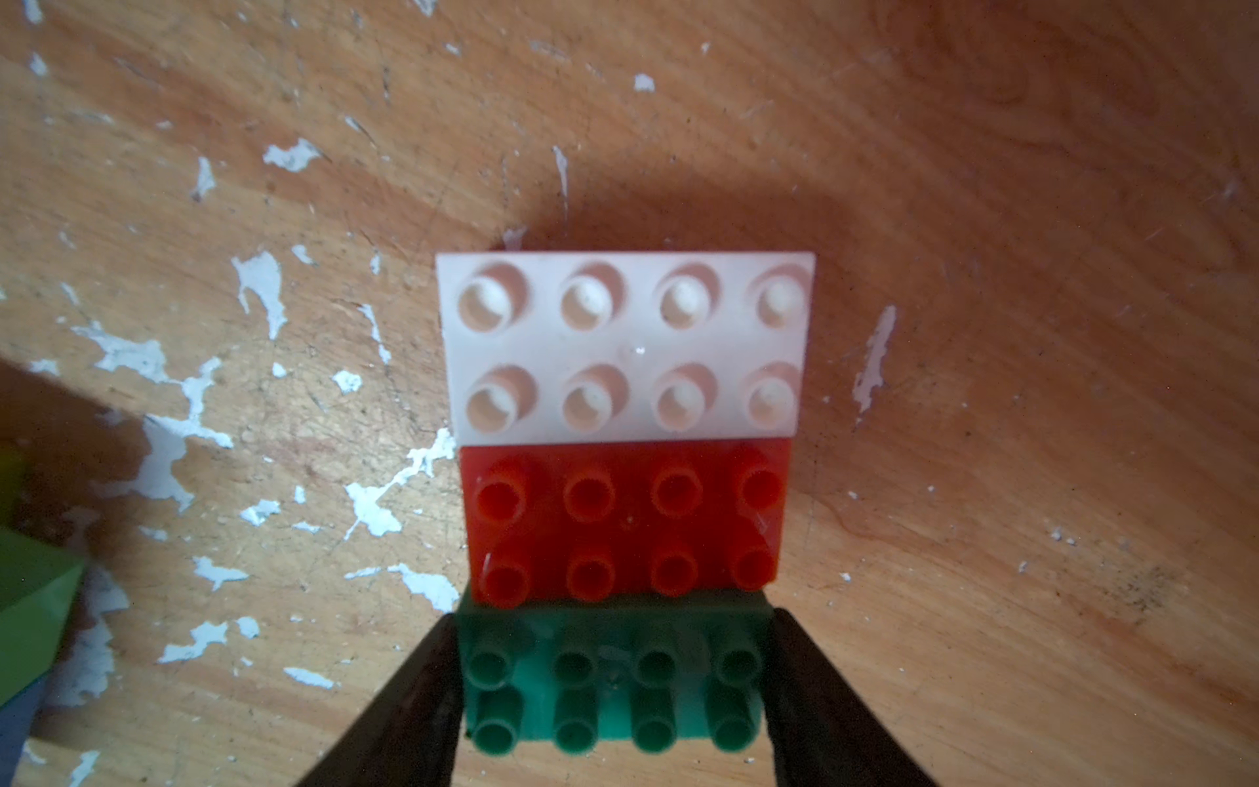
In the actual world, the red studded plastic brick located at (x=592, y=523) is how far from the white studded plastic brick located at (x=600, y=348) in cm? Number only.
3.1
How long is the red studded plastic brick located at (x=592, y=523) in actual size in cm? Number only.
6.0
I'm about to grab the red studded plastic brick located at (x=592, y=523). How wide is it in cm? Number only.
2.9
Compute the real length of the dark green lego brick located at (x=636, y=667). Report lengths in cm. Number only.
5.7
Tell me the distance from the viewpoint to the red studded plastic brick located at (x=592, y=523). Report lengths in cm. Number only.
8.3
